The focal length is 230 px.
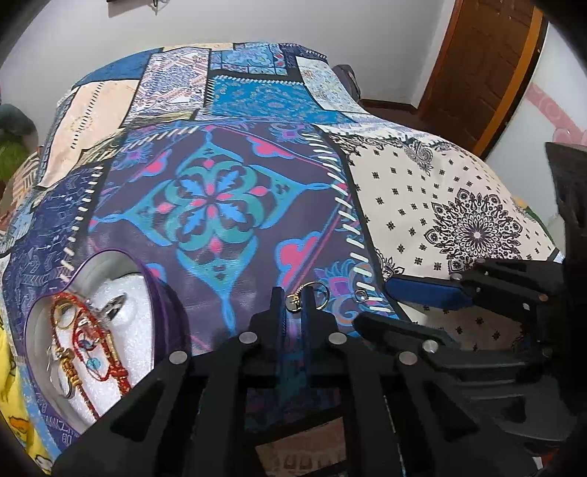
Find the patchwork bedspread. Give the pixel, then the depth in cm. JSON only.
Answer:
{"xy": [219, 205], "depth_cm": 13.6}

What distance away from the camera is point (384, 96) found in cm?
153.6

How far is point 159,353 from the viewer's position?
0.071m

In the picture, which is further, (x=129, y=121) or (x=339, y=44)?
(x=339, y=44)

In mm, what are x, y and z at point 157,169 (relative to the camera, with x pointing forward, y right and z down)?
(143, -102, -52)

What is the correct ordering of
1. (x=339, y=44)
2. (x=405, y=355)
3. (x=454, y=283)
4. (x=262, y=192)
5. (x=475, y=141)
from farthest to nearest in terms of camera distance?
(x=475, y=141), (x=339, y=44), (x=262, y=192), (x=454, y=283), (x=405, y=355)

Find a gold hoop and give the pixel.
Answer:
[295, 299]

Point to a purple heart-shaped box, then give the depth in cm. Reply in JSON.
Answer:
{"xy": [166, 313], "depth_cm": 8.7}

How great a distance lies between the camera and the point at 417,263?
0.158 m

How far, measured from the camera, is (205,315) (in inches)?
4.35

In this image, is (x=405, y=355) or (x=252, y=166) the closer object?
(x=405, y=355)

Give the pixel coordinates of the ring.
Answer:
[362, 294]

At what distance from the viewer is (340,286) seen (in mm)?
138

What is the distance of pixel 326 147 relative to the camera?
18.0cm

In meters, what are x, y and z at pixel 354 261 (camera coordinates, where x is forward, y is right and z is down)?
(0.148, 0.041, 0.015)

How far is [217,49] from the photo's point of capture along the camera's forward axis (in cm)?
43.1

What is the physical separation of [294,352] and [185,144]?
0.566 feet

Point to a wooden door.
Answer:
(482, 69)

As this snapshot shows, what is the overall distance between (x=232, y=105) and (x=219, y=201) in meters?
0.307

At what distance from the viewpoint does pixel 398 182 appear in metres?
0.185

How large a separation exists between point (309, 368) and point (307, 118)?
14.21 inches

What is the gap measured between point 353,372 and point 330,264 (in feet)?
0.278
